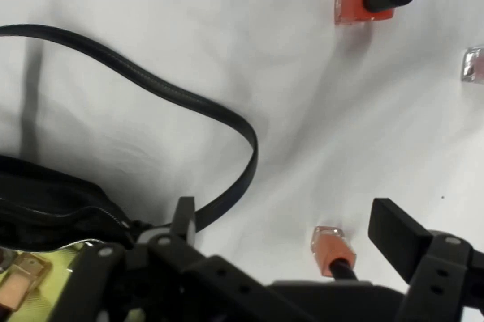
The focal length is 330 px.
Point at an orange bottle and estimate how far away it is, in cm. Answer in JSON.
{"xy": [333, 252], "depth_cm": 29.3}
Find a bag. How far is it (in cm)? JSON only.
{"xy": [36, 188], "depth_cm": 23.5}
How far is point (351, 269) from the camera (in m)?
0.282
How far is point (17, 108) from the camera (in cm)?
28.9
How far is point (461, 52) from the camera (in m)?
0.266
